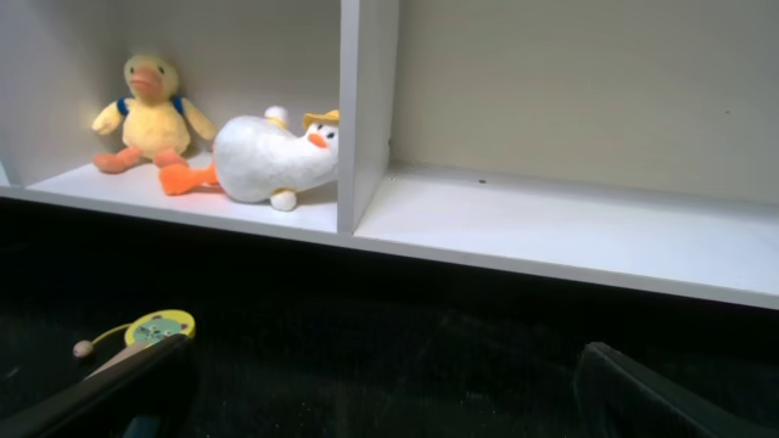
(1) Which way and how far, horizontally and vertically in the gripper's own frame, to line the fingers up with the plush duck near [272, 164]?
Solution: 10.3 cm to the left; 4.3 cm down.
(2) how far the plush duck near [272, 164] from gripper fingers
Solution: Roughly 26.9 cm.
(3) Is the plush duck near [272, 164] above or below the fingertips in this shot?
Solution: Above.
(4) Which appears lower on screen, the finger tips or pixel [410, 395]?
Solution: Pixel [410, 395].
